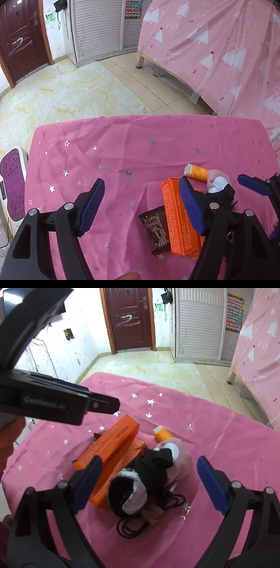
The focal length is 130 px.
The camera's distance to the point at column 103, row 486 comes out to 12.9 cm.
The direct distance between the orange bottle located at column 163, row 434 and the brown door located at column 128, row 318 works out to 262.1 cm.
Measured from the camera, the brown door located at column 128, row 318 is 181.5 cm away.
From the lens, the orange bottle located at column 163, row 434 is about 16.9 cm away.
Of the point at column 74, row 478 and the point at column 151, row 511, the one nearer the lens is the point at column 74, row 478.
